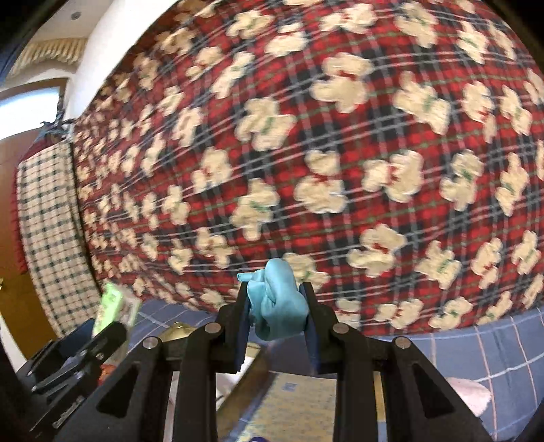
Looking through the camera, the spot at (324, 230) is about 25.6 cm away.
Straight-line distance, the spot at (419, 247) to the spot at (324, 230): 12.9 cm.
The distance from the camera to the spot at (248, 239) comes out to 30.1 cm.
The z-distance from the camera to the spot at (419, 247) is 21.8 cm.
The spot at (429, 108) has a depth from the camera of 15.7 cm.
